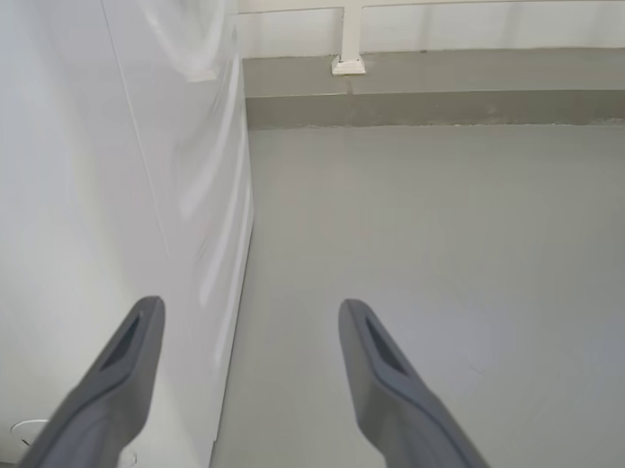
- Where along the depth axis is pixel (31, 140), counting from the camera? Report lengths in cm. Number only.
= 15.0
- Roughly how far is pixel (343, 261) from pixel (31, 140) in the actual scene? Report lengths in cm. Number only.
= 50.3
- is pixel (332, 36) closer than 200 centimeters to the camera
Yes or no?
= Yes
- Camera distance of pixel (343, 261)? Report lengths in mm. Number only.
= 625
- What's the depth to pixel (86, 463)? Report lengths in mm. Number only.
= 58
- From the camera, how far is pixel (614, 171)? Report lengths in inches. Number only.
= 31.9
